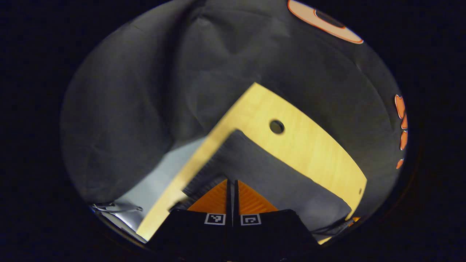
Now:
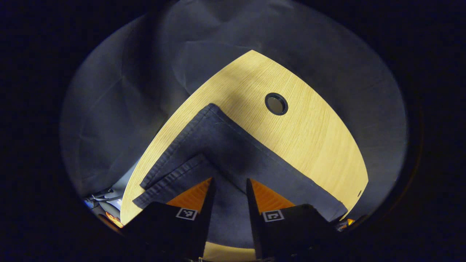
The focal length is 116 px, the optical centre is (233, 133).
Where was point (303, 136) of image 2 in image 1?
[297, 148]
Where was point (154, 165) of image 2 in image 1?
[193, 173]
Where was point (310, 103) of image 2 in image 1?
[300, 123]
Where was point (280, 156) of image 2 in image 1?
[284, 162]
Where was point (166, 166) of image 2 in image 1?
[205, 173]
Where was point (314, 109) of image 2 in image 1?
[303, 127]
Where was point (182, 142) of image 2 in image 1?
[217, 155]
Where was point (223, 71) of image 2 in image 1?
[238, 104]
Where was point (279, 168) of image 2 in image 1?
[284, 171]
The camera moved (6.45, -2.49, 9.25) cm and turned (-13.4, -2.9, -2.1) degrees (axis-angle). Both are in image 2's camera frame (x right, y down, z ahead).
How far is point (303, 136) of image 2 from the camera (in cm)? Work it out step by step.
In image 1: (297, 148)
Lens distortion: too large to triangulate
Depth by eye ≈ 23.8 cm
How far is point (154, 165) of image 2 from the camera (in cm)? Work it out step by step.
In image 1: (193, 173)
Lens distortion: too large to triangulate
Depth by eye ≈ 17.0 cm
